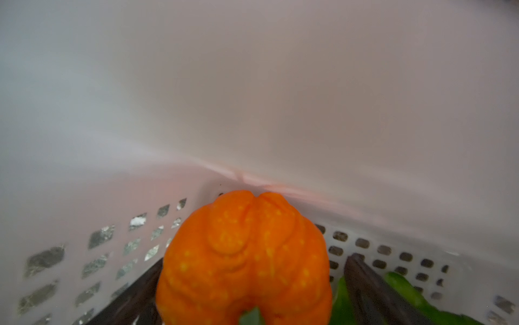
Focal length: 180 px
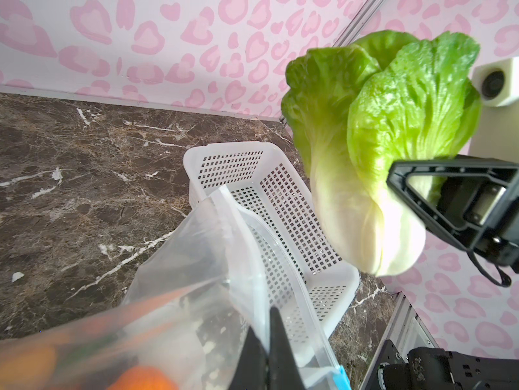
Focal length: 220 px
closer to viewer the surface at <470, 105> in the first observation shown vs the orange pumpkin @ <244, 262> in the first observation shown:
the orange pumpkin @ <244, 262> in the first observation shown
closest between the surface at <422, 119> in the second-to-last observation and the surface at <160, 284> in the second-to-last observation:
the surface at <160, 284> in the second-to-last observation
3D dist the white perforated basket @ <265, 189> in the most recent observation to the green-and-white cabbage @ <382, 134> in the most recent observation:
431 mm
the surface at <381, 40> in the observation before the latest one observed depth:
112 mm
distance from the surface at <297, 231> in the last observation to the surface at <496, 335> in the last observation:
617 mm
